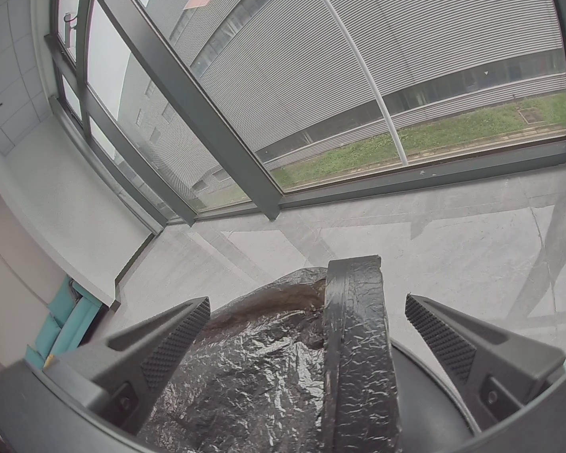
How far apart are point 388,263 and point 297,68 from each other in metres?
0.753

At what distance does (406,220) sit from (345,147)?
0.391 metres

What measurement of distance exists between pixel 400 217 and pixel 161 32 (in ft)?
4.620

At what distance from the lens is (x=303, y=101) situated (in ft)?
2.356

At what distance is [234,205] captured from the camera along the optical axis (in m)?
1.632

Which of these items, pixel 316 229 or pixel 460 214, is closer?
pixel 460 214

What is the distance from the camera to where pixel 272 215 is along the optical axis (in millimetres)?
1240

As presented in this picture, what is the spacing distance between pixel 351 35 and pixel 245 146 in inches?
30.11

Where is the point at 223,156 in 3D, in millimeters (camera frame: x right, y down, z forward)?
(-313, -352, 1005)

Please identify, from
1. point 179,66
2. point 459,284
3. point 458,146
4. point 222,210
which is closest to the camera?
point 459,284

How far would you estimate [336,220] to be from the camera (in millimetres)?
899

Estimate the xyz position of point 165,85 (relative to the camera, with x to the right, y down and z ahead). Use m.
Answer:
(-0.577, -0.642, 0.767)

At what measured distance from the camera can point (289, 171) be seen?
107.9 centimetres

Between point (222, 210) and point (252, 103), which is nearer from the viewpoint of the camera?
point (252, 103)

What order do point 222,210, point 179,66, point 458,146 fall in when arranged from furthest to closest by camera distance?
point 222,210 > point 179,66 > point 458,146

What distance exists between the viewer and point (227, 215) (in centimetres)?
175.6

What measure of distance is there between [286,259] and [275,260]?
0.070 metres

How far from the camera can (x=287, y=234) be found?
1061mm

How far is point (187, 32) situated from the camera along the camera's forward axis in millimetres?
639

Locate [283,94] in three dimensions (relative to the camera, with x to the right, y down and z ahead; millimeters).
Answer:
(-6, -529, 727)

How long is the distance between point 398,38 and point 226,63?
2.269ft

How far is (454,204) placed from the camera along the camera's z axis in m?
0.554
